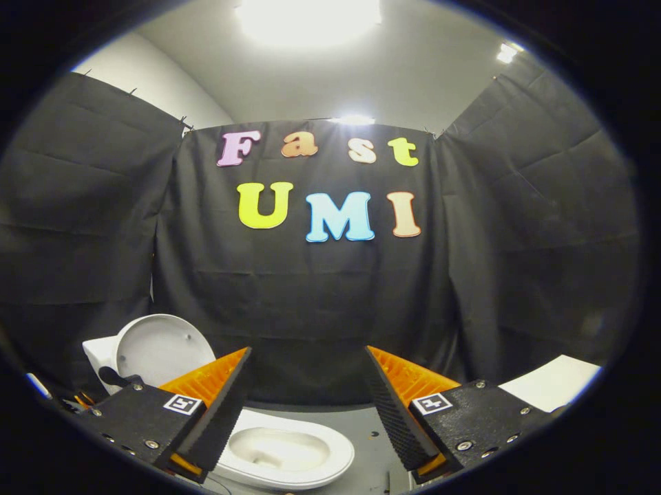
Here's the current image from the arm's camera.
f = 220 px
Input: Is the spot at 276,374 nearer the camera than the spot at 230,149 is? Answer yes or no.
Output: Yes
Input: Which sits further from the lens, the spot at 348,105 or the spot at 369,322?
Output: The spot at 348,105
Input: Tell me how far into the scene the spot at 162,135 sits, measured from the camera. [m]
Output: Approximately 0.990 m
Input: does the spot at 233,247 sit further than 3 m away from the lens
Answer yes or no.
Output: No
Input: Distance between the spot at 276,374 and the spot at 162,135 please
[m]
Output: Approximately 1.952 m
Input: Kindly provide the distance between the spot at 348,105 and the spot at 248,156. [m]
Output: Approximately 1.837 m
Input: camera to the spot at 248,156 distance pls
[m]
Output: Approximately 1.305 m
